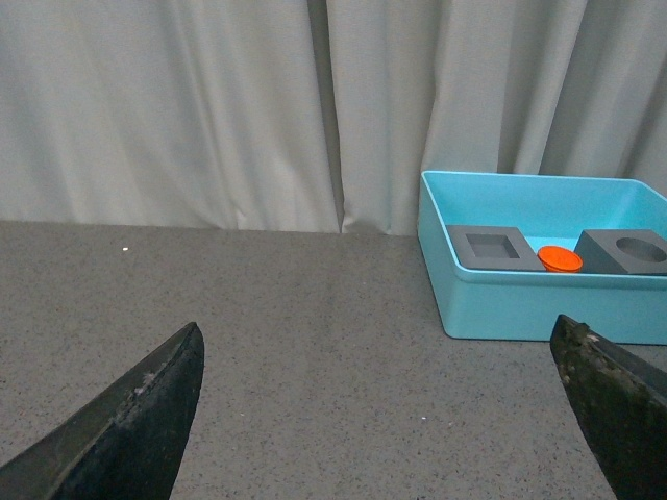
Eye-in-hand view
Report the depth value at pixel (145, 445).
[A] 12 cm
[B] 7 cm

B

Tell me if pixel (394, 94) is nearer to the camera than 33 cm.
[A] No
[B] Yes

A

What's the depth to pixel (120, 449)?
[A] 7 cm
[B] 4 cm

A

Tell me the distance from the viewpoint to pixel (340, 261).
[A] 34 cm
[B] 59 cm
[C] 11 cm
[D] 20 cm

B

